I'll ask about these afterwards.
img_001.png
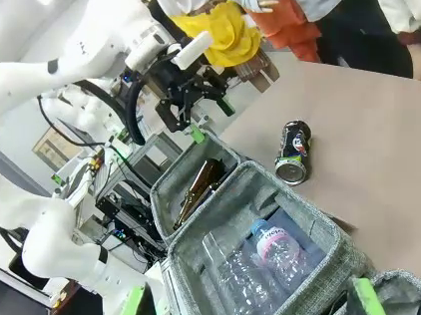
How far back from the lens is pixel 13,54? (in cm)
416cm, roughly.
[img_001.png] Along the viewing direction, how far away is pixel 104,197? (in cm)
Estimated at 230cm.
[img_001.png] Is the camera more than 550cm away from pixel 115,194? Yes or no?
no
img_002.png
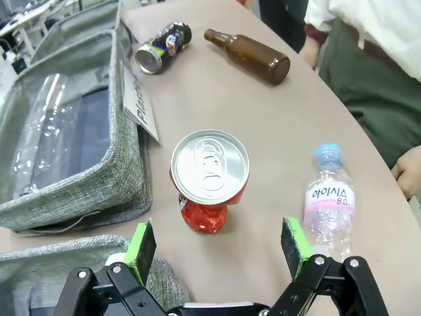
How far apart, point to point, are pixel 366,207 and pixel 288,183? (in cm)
That's roughly 11cm.
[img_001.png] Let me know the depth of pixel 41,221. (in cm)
82cm, roughly.
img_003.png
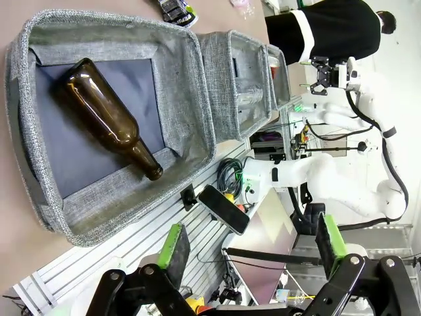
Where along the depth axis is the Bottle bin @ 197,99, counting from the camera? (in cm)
Looks like 39cm.
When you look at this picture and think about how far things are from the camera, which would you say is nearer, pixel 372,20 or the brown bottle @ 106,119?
Pretty sure it's the brown bottle @ 106,119.
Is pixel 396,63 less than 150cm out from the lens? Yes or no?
no
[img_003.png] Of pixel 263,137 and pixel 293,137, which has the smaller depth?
Pixel 293,137 is the nearer one.
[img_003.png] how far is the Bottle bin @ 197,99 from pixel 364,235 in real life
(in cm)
Just about 386cm.
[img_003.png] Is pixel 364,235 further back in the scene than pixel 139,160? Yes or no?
yes
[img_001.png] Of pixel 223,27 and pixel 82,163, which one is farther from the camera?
Pixel 82,163 lies farther out.
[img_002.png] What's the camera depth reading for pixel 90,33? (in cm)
Pixel 90,33 sits about 57cm away.
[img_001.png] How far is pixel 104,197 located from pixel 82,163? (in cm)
Roughly 70cm in a straight line.
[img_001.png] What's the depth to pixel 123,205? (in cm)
242cm, roughly.
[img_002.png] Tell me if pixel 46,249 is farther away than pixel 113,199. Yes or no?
no
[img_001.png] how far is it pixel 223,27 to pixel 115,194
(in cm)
About 132cm, straight-line.
